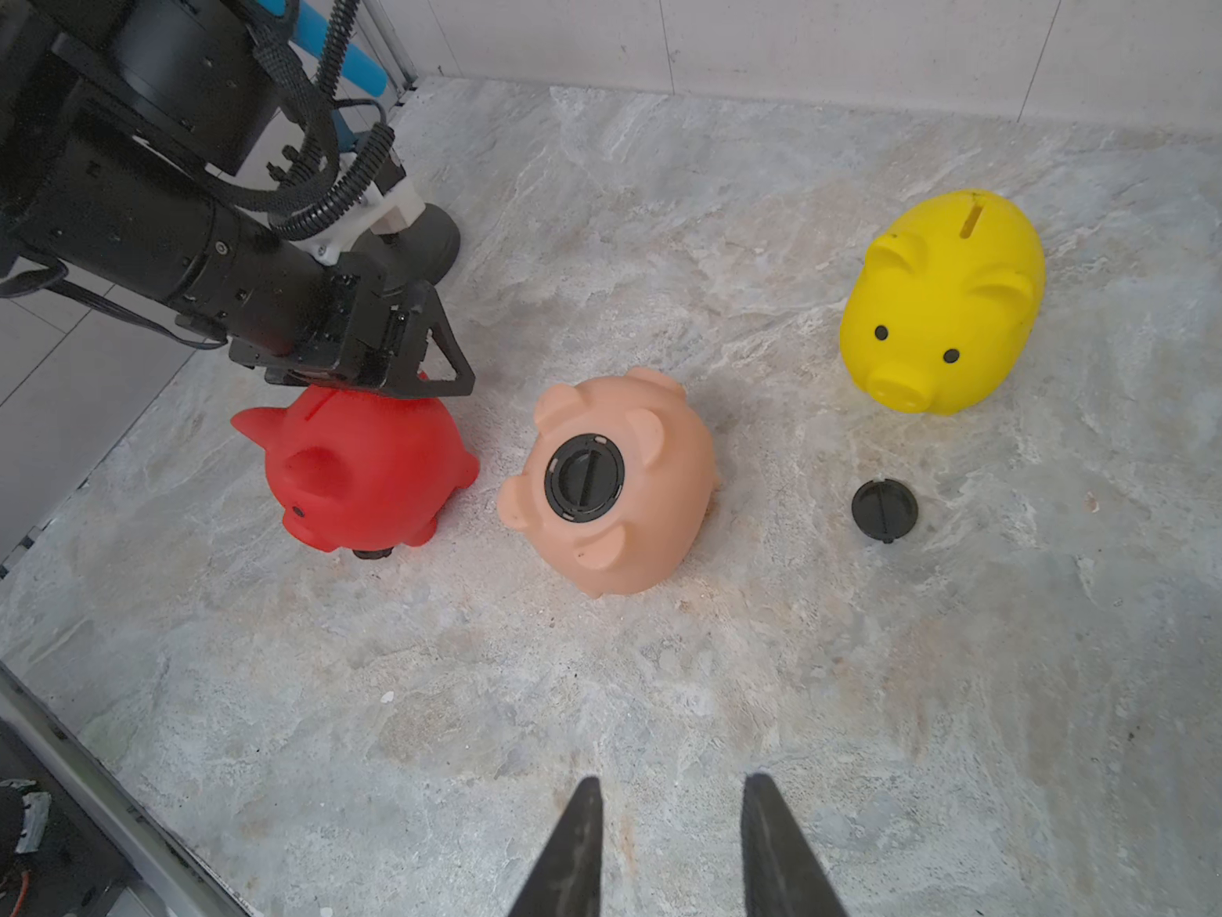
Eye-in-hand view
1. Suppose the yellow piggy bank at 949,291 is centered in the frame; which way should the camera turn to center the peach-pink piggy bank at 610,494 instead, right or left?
left
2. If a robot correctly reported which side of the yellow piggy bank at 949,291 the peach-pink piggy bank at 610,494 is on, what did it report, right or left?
left
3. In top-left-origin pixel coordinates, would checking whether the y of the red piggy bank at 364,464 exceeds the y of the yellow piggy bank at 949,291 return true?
yes
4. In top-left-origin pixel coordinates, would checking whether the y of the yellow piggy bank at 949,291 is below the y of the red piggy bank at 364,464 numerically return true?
yes
